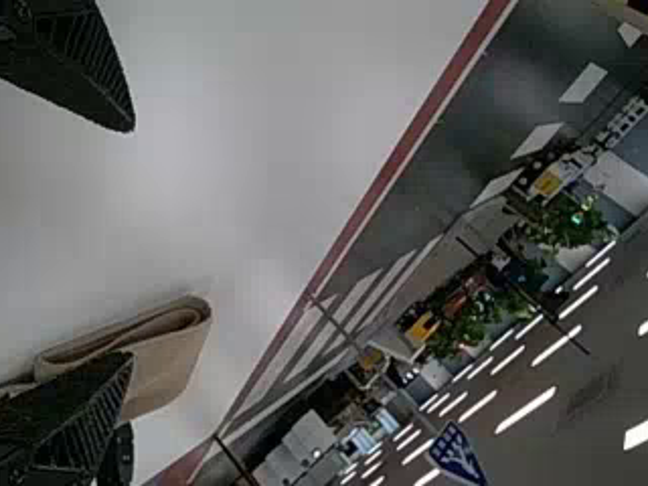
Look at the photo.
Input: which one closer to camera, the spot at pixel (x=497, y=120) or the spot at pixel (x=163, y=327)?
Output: the spot at pixel (x=163, y=327)
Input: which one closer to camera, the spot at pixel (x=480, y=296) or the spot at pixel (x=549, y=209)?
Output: the spot at pixel (x=549, y=209)
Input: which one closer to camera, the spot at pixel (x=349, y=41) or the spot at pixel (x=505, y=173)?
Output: the spot at pixel (x=349, y=41)
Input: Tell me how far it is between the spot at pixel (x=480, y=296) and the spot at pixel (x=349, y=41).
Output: 35.8 feet
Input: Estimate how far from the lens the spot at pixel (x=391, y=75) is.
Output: 1.5 feet
